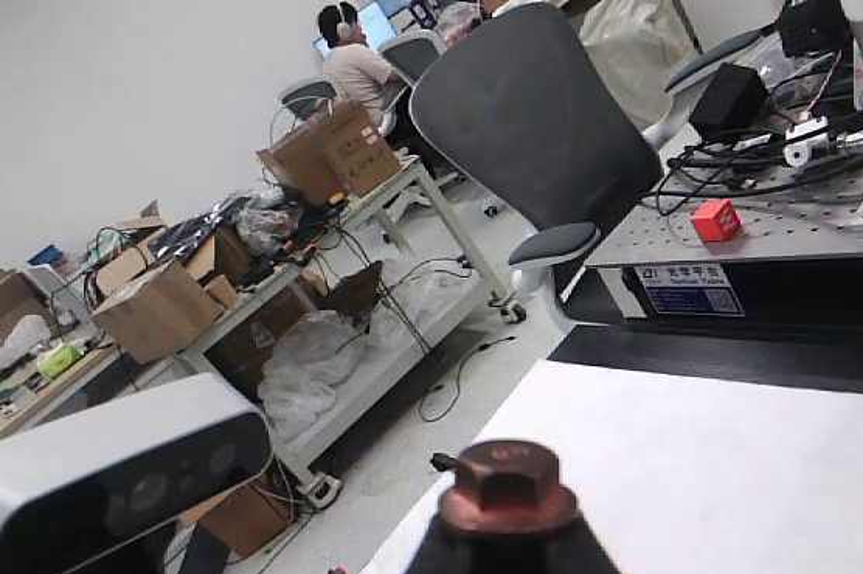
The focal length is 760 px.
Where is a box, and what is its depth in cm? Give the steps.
Location: (160, 311)
Opposite edges: (123, 345), (192, 279)
Span in the image = √((192 − 123)² + (345 − 279)²) = 95 px
Real span ≈ 29.1 cm
Depth = focal length × real span / span in the image = 760 × 29.1 / 95 = 232.8 cm
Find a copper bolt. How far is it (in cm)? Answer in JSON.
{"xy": [508, 492], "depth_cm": 10.1}
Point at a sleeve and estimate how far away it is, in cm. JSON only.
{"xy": [370, 62], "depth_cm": 477.7}
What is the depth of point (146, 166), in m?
4.162
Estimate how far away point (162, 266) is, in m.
2.409
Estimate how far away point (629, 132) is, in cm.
184.5
